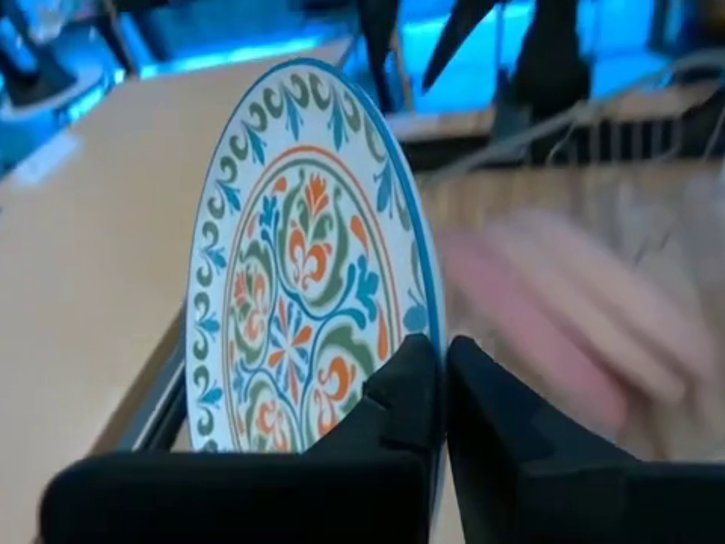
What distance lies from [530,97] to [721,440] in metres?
0.422

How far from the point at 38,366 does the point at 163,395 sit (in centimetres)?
22.0

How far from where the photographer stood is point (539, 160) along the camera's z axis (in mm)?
681

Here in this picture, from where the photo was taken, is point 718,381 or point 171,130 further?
point 171,130

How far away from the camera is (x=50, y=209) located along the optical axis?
40.89 inches

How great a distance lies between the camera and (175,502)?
0.116ft

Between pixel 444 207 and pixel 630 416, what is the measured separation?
14.64 inches

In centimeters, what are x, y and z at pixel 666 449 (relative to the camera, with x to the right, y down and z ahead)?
(24.5, 14.3, 38.1)

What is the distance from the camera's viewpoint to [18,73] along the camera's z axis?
216.7cm

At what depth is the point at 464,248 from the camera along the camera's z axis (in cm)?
61.6

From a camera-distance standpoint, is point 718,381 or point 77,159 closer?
point 718,381

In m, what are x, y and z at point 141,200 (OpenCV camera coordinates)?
(-0.427, -0.139, 0.957)

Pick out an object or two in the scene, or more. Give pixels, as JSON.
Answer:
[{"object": "plate", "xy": [305, 280]}]

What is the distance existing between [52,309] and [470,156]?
27.01 inches

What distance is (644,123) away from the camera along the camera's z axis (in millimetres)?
649

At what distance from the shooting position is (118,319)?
69.8 cm

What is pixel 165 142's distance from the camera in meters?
1.146
